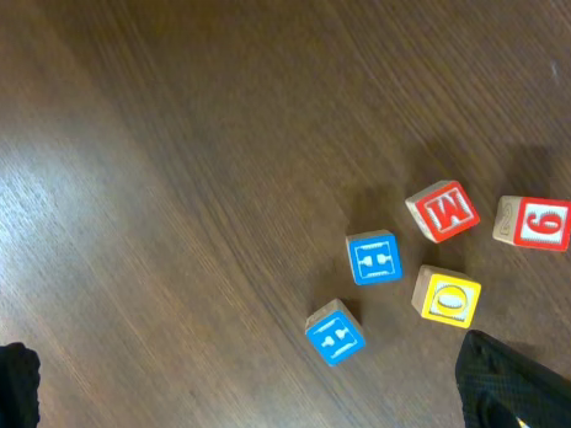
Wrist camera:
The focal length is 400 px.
how much further forward from the jaw tips to the red numeral cube located at <441, 208>
Roughly 15.9 cm.
What is the forward (approach-axis) distance from the jaw tips to the blue-faced cube located at <373, 250>?
15.7 cm or so.
Gripper pointing at the blue-faced cube located at <373, 250> with under 5 cm of offset from its axis?
No
